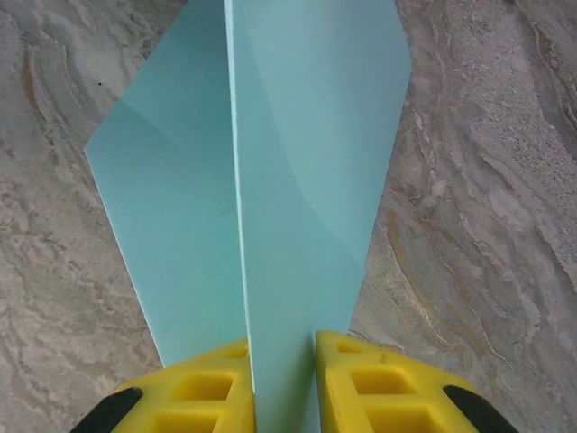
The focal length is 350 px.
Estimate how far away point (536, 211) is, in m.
0.16
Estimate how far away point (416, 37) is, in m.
0.17
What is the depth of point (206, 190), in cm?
11.4
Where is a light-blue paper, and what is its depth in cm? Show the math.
Position in the image: (229, 196)
Opposite edges: (89, 161), (372, 227)
Apparent size = √((372 − 89)² + (227 − 161)²) = 291 px
Physical size ≈ 9.6 cm
Distance = focal length × physical size / apparent size = 350 × 9.6 / 291 = 11.5 cm
